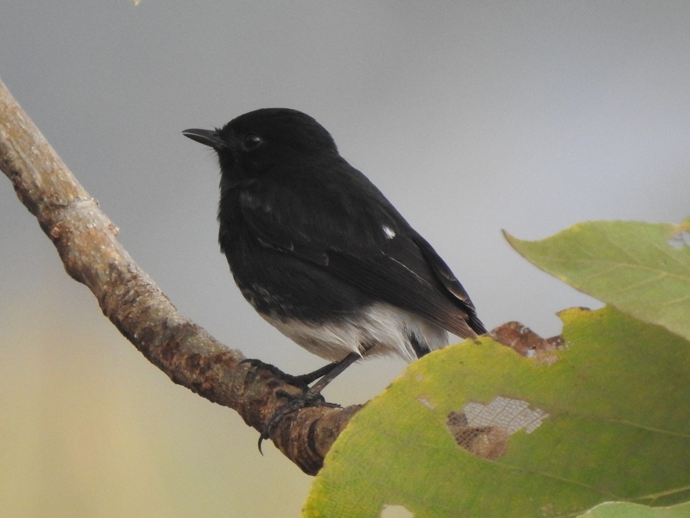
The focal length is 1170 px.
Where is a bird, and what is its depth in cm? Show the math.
Position in the image: (328, 248)
Edge pixels: (218, 130), (425, 353)
Span in pixels = √((425 - 218)² + (353 - 130)²) = 304 px
Physical span ≈ 7.6 cm
Distance = focal length × physical span / span in pixels = 1170 × 7.6 / 304 = 29.2 cm
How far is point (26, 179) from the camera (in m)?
0.268
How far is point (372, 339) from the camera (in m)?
0.285
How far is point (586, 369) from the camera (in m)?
0.150
